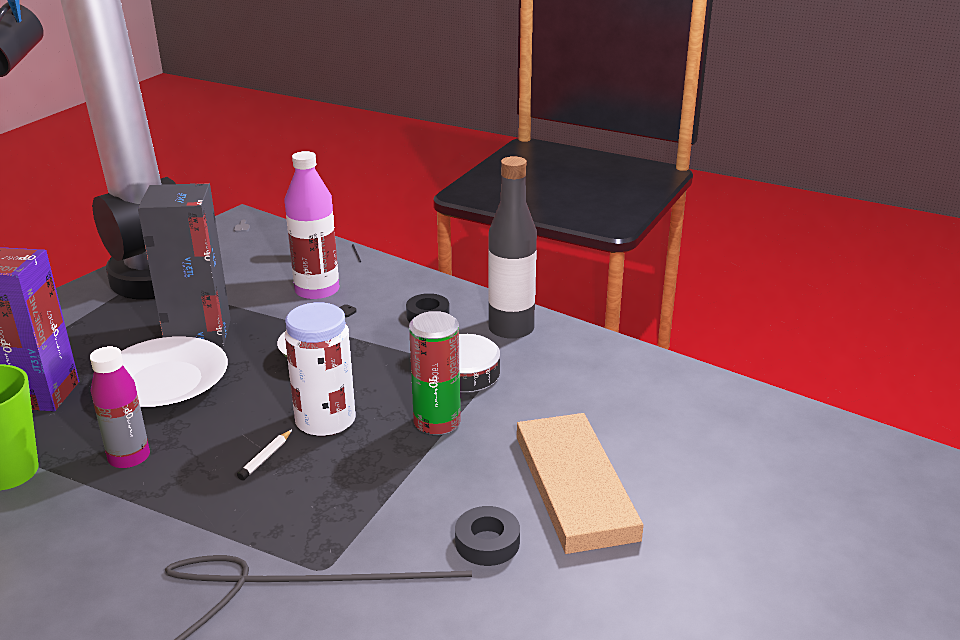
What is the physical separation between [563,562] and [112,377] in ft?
1.61

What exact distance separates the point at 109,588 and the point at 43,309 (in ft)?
1.17

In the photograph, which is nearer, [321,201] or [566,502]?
[566,502]

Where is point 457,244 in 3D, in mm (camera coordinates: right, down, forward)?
(-65, -218, 2891)

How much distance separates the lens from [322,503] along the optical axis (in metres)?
1.02

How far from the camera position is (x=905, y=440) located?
1105 millimetres

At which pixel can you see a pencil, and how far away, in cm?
[263,456], 107.1 cm

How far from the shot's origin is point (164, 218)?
118.0 centimetres

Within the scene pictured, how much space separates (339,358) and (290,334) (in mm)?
58

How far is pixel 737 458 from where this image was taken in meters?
1.08

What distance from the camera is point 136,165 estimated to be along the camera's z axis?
131.7 cm

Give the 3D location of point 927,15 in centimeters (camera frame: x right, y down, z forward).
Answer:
(125.9, -85.7, 282.1)

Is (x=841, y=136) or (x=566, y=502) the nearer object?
(x=566, y=502)

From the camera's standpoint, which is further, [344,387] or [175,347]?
[175,347]

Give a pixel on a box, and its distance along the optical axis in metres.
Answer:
[578, 484], 1.008 metres

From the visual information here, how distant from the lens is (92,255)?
2840 millimetres

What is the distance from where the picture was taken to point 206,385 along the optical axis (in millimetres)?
1175

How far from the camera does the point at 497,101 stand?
3.60 metres

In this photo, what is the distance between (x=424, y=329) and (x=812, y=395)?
143.8 centimetres
